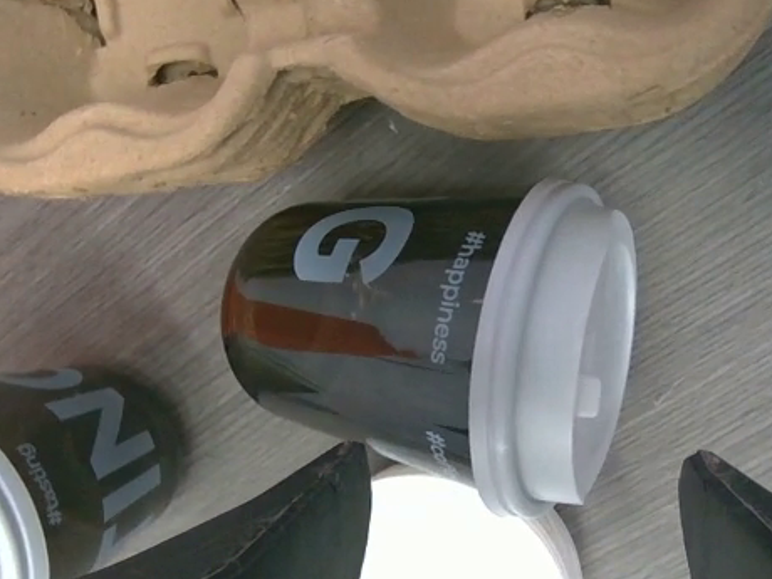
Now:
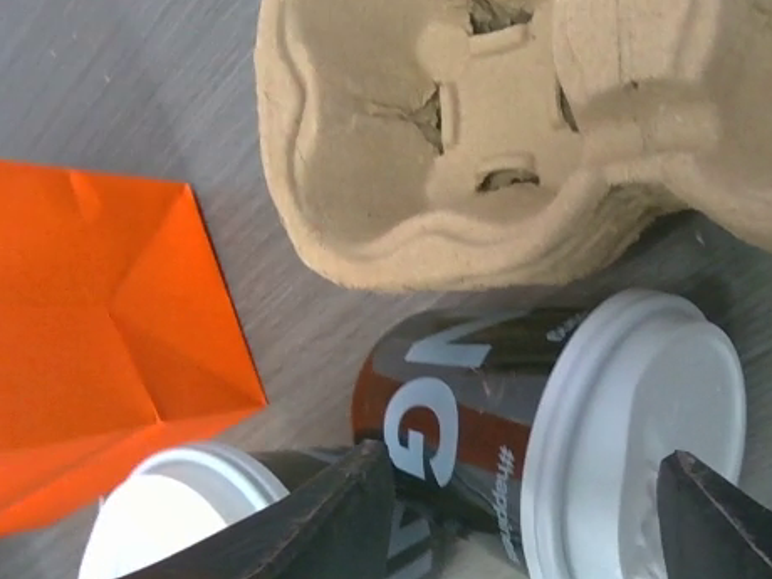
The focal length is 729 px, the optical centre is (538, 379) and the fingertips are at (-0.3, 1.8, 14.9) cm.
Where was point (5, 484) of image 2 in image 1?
out of view
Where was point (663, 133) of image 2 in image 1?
[325, 15]
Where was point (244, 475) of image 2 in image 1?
out of view
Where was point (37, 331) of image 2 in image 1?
out of view
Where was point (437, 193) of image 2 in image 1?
[104, 88]
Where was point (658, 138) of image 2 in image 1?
[320, 21]
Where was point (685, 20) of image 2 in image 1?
out of view
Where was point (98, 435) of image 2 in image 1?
out of view
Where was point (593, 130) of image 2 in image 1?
[255, 13]
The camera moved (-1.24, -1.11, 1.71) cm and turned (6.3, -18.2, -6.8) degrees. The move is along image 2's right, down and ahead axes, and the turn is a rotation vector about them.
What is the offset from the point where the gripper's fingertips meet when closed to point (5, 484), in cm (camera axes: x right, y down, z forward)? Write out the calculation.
In image 1: out of view, so can't triangulate
Depth by eye: about 27.5 cm
Right of the camera: about -20.4 cm
Down from the camera: about 4.0 cm
Offset = (right, down, depth) - fingertips = (-20.4, 4.0, 27.5) - (-0.3, 1.8, 14.9) = (-20.1, 2.2, 12.6) cm
Would closing now pinch that exact spot? no
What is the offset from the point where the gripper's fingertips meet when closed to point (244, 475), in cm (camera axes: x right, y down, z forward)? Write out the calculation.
In image 1: out of view, so can't triangulate
Depth by eye: about 20.0 cm
Right of the camera = (x - centre x) * depth / focal length = (244 - 538) * 20.0 / 729 = -8.1 cm
Down from the camera = (y - centre y) * depth / focal length = (475 - 379) * 20.0 / 729 = 2.6 cm
Offset = (right, down, depth) - fingertips = (-8.1, 2.6, 20.0) - (-0.3, 1.8, 14.9) = (-7.8, 0.8, 5.1) cm
Would closing now pinch that exact spot? no
